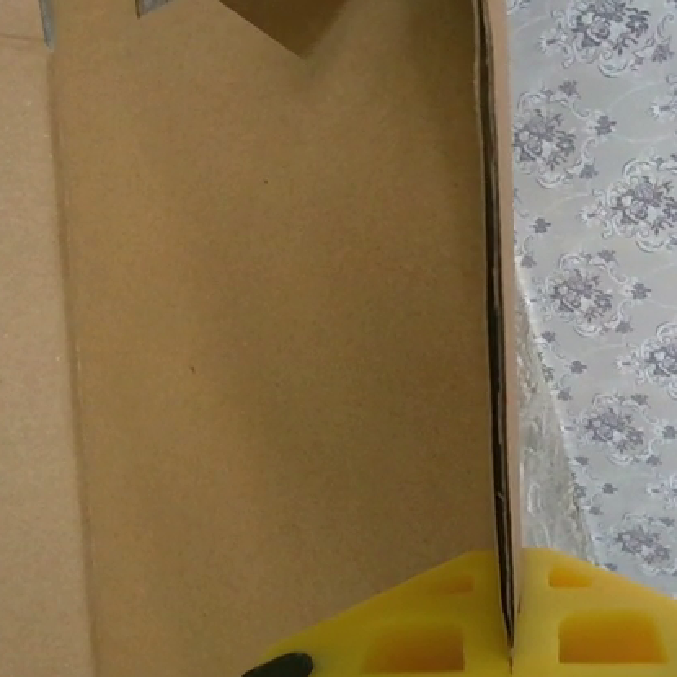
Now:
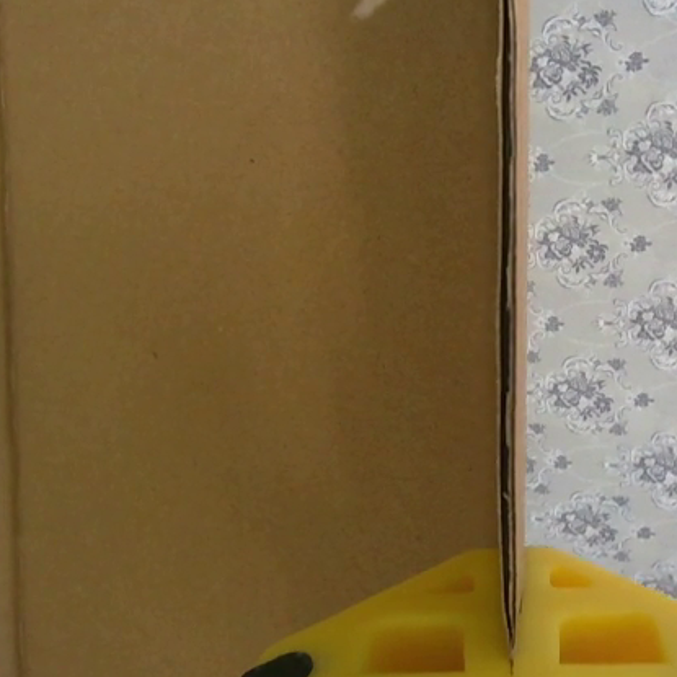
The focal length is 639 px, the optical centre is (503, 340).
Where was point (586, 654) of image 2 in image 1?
on the gripper
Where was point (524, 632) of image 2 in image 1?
on the gripper
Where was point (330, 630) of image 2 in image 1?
on the gripper
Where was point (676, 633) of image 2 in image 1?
on the gripper
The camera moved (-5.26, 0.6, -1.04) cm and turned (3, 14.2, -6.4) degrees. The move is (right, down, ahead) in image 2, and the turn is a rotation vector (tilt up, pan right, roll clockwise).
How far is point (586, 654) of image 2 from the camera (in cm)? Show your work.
Same point in image 1: it moves with the camera, so can't triangulate
Depth by eye ≈ 7.3 cm
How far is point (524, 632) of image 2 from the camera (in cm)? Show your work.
Same point in image 1: it moves with the camera, so can't triangulate
Depth by eye ≈ 6.8 cm
